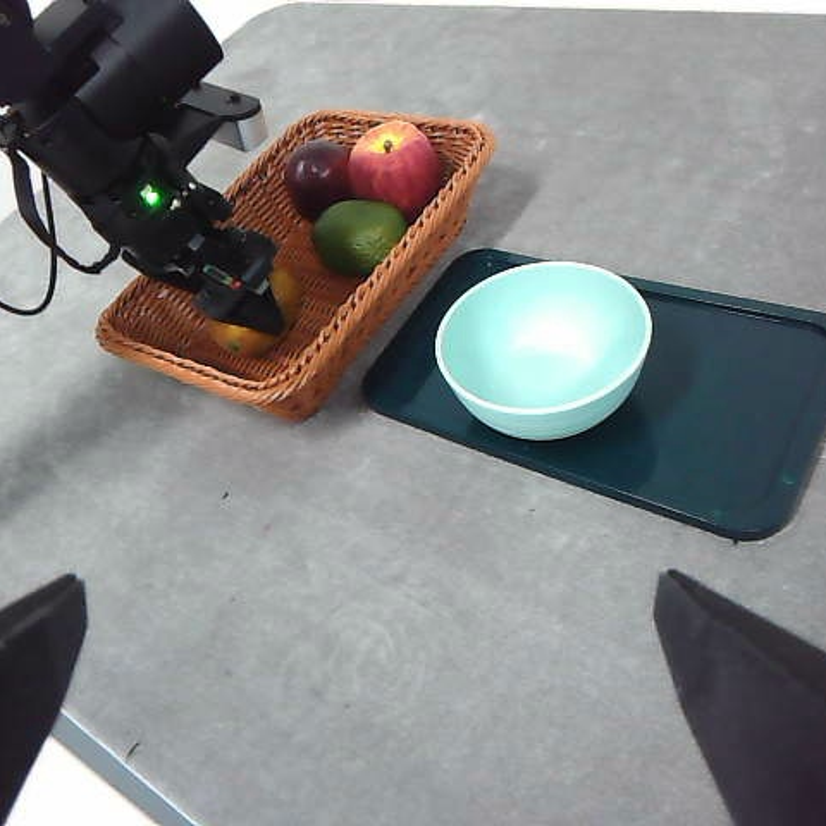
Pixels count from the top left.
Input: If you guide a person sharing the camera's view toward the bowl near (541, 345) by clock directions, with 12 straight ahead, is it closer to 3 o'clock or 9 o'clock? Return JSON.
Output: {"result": "3 o'clock"}
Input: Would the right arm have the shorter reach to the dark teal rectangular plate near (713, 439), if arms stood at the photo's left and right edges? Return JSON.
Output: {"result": "yes"}
